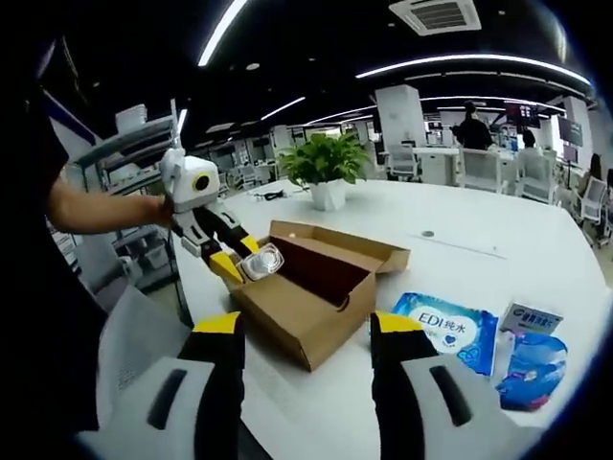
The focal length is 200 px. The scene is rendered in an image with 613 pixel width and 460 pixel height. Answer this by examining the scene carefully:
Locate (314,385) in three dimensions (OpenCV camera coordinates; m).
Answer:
(0.010, 0.216, 0.214)

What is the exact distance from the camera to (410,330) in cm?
7.8

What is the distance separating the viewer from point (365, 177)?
2.756ft

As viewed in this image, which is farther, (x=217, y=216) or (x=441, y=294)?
(x=441, y=294)

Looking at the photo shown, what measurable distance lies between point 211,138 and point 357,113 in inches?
183.05

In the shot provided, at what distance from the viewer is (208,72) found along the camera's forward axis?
7.211 feet

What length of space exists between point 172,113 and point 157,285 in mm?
2000

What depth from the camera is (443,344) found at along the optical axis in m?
0.18

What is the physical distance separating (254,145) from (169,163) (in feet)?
21.58

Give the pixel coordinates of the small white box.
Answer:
[529,320]

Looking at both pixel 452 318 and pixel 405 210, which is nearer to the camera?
pixel 452 318

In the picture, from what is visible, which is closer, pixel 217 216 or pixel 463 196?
pixel 217 216

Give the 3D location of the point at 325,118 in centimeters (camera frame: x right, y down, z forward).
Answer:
(54.8, -339.6, 561.4)

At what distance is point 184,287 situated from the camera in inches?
19.57

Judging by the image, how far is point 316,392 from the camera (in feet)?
0.67

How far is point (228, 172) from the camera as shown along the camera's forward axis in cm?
582.7

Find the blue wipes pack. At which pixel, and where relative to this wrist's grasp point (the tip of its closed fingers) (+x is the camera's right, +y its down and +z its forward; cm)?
[448,332], offset (18.0, 8.6, 6.9)

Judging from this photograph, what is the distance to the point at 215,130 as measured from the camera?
210.28 inches

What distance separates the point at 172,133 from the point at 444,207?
2709 millimetres
